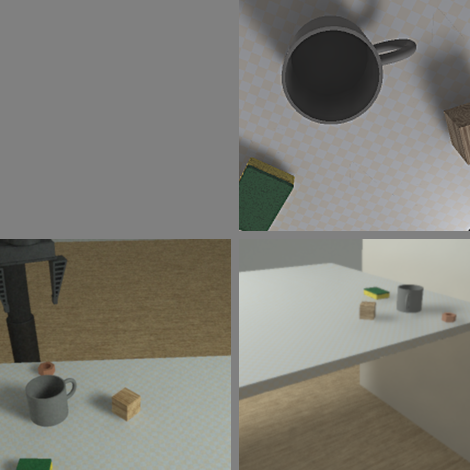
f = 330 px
Operator: camera to point (297, 7) distance pls
Answer in centimetres. Answer in a sentence.
Robot: From the lens, point (297, 7) is about 33.2cm away.
Operator: Say the depth of the mug at (337, 69). Answer in centimetres. Answer in a sentence.
Robot: From where the picture was taken, the mug at (337, 69) is about 35.7cm away.
Operator: distance camera the sponge at (258, 198)
Answer in centimetres. Answer in a sentence.
Robot: The camera sees the sponge at (258, 198) at a depth of 38.7cm.
Operator: Tell me if point (457, 9) is farther away than point (386, 226). Yes or no?
Robot: No
Operator: Could you estimate how far point (273, 110) is from the camera, in centimetres? Answer in a sentence.
Robot: Point (273, 110) has a depth from the camera of 37.1cm.
Operator: Tell me the distance from the viewpoint to point (384, 69). Answer in centimetres. Answer in a sentence.
Robot: The distance from the camera to point (384, 69) is 36.7cm.
Operator: Give me the depth of point (308, 85). Answer in centimetres. Answer in a sentence.
Robot: From the lens, point (308, 85) is about 36.1cm away.
